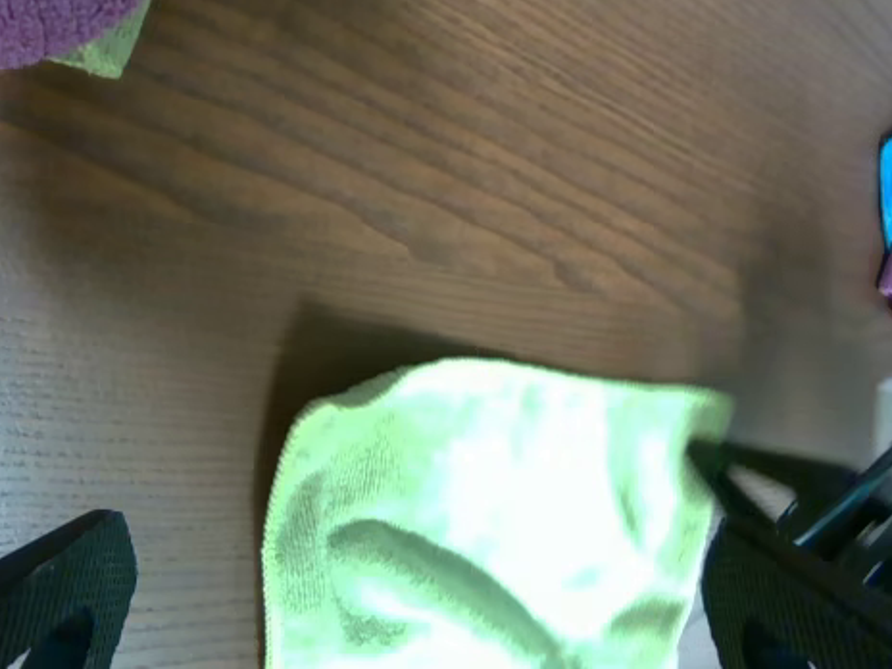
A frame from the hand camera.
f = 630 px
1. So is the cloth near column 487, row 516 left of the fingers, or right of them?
right
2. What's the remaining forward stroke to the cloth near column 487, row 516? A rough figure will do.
0.15 m
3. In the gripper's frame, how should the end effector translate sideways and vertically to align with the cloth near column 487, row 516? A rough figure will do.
0.04 m to the right / 0.14 m down
